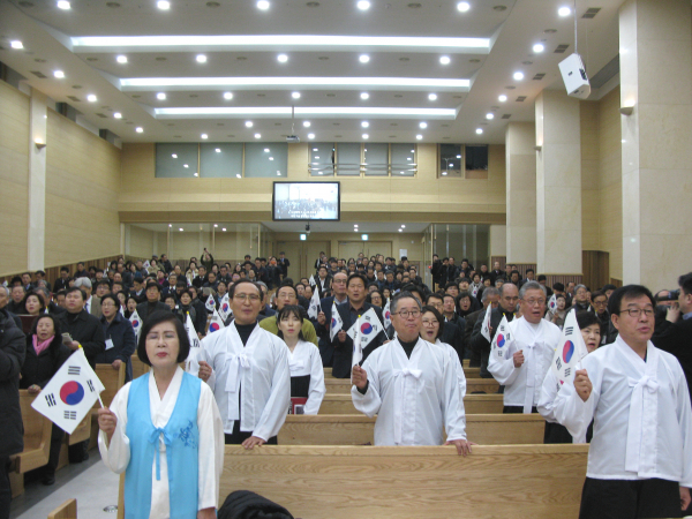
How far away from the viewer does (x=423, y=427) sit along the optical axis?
3205mm

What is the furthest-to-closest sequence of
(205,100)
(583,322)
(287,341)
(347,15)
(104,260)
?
(104,260), (205,100), (347,15), (287,341), (583,322)

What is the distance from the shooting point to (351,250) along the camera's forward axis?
2553cm

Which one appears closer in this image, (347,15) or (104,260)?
(347,15)

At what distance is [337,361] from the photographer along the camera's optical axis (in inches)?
231

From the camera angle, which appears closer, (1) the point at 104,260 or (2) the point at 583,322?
(2) the point at 583,322

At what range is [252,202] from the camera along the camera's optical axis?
2166cm

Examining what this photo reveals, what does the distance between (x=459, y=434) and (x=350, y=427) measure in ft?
3.88

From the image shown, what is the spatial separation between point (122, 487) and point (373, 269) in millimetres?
13081

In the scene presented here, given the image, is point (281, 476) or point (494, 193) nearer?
point (281, 476)

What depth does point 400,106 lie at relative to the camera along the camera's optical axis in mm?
17453

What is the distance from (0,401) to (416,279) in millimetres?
10343

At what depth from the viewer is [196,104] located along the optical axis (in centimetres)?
1736

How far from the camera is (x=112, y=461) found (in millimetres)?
2428

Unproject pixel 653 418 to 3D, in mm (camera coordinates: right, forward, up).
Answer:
(1400, 2574, -722)

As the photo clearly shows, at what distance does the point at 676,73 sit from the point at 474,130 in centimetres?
993

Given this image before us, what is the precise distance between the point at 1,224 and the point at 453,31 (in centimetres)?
1235

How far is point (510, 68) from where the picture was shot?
45.9ft

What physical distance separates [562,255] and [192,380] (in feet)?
45.7

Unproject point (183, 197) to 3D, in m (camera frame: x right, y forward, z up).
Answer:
(-6.28, 21.89, 2.39)

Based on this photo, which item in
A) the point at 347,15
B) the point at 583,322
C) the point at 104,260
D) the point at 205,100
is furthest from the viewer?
the point at 104,260

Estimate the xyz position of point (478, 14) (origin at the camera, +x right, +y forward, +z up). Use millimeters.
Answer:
(2700, 11555, 5011)

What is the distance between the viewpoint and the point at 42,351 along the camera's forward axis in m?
5.18
